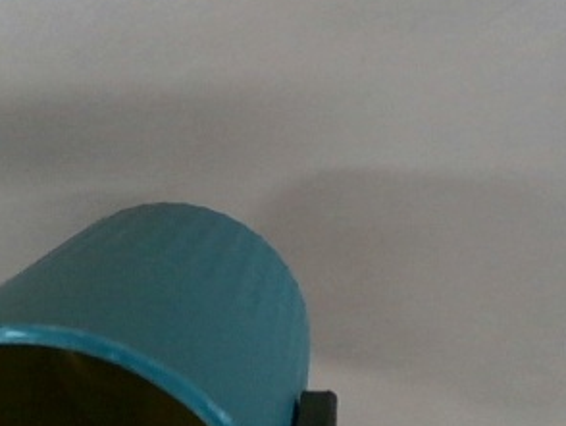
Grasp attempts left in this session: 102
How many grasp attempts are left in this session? 102 grasp attempts
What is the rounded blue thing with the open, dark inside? It looks like a blue cup.
What is the distance between the camera and the spot at (110,16) (cm)? About 27.2 cm
whether the spot at (393,255) is farther from the viewer than the cup at (154,322) Yes
How far does the camera sit from the spot at (270,18) (cm)? About 26.2 cm
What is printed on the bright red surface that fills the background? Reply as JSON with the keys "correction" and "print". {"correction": "The background surface is not bright red; it is a pale greyish white.", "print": null}
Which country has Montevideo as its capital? Montevideo is the capital of Uruguay.
What's the camera depth reading for the spot at (335,97) (cm)? About 26.6 cm
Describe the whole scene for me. A rounded blue object with an open, dark inside sits in the lower left, against a plain pale surface. Soft shadows fall across the surface, and a small black piece shows at the bottom edge. The rest of the view is empty.
